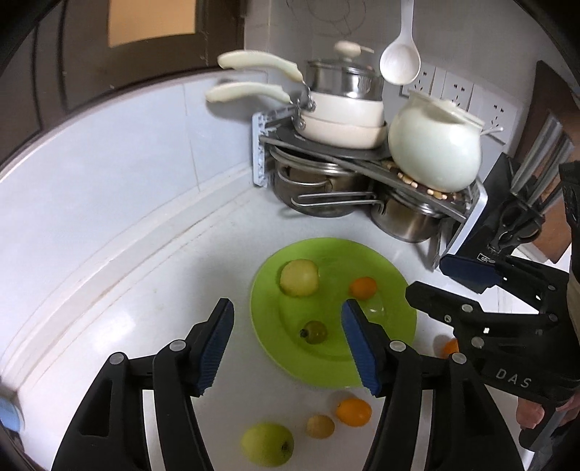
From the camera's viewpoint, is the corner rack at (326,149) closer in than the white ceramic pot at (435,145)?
No

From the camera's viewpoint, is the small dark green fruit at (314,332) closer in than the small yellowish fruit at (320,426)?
No

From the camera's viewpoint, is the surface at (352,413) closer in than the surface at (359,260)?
Yes

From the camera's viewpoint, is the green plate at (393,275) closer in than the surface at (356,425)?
No

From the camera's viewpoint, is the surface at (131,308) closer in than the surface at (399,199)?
Yes

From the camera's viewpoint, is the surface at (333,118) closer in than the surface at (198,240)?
Yes

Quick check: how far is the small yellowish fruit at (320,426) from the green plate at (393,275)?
229 mm

